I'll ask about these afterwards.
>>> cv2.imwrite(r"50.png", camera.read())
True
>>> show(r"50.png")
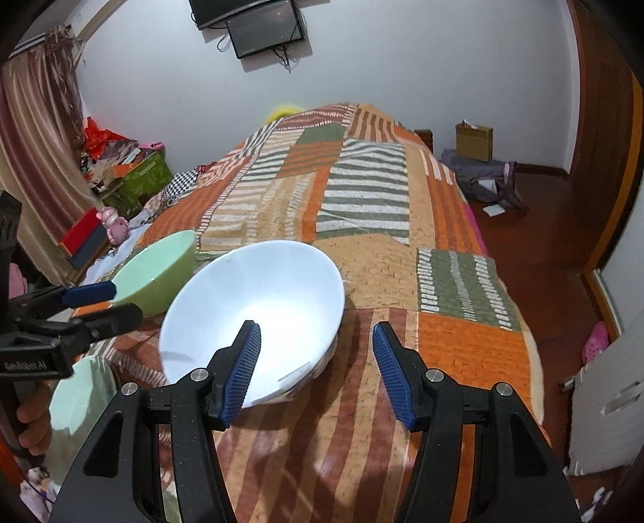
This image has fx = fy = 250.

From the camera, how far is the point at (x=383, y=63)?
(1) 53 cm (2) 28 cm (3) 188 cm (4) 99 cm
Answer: 4
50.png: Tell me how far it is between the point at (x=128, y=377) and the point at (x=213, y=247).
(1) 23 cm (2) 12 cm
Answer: 1
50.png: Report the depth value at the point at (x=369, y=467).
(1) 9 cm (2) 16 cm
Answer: 1
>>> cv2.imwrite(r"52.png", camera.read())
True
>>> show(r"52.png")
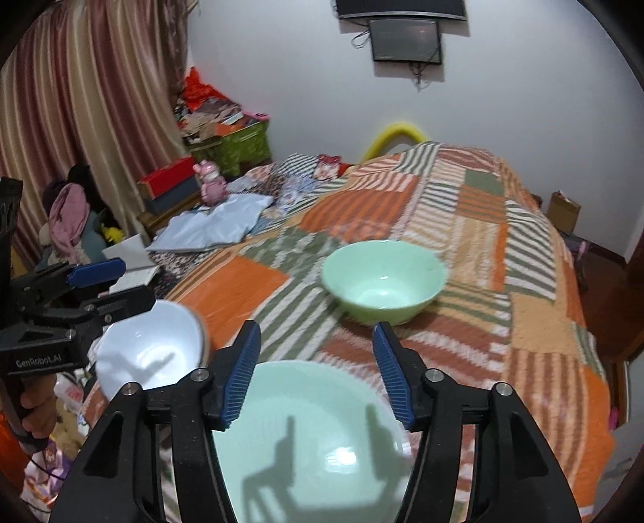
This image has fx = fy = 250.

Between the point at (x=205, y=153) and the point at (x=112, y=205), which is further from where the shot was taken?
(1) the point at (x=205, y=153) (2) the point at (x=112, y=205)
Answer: 1
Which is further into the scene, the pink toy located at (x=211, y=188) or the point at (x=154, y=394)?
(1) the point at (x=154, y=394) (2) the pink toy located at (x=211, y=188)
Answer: 2
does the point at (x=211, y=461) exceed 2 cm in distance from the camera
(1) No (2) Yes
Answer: 2
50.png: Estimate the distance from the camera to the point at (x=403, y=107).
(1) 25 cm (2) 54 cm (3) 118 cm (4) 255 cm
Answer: 3
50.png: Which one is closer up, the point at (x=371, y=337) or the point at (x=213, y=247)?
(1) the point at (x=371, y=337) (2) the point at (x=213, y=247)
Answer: 1
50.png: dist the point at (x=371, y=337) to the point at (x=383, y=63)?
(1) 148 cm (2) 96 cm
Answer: 1
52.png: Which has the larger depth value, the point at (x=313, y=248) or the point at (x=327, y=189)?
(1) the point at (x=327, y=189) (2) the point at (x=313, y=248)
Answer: 1
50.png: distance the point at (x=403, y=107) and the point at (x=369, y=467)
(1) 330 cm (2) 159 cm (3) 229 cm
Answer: 2
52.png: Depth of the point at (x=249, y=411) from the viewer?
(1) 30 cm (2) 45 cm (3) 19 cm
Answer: 3
